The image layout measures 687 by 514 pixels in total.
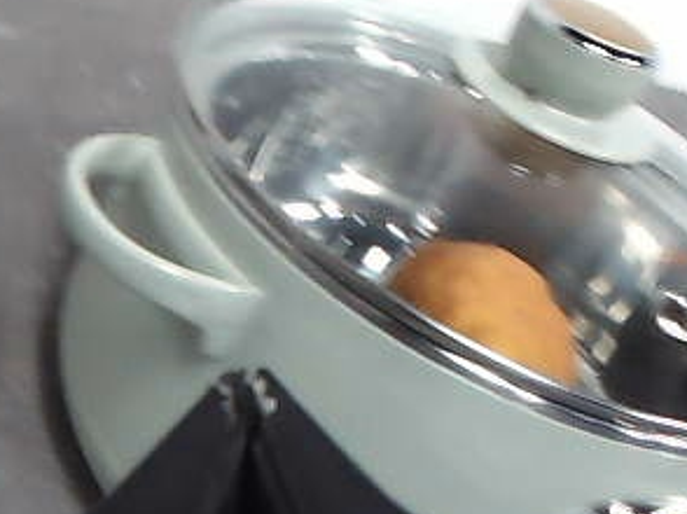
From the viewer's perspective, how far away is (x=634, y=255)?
17.00 inches

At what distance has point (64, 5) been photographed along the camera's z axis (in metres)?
0.654

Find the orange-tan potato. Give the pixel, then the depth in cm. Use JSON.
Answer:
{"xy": [484, 302], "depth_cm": 34.8}

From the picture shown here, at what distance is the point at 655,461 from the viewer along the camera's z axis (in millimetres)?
268

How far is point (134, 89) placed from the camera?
599 millimetres

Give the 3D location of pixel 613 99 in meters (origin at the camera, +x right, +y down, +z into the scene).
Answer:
(0.079, -0.047, 0.320)

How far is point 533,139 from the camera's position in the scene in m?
0.324

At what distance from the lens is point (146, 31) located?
0.670m

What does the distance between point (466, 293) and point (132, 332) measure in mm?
111

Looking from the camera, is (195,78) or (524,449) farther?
(195,78)

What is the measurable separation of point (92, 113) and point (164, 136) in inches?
10.56

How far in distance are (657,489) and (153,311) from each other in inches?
5.42

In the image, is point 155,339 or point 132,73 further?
point 132,73

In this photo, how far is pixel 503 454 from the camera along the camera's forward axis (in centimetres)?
26.2

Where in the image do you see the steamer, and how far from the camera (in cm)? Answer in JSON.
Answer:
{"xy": [372, 377], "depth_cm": 26.2}

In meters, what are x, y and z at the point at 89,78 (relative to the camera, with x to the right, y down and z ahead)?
(-0.144, -0.102, 0.589)

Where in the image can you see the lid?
(510, 190)

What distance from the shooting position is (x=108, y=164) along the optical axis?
0.299 meters

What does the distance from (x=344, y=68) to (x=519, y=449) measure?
202mm
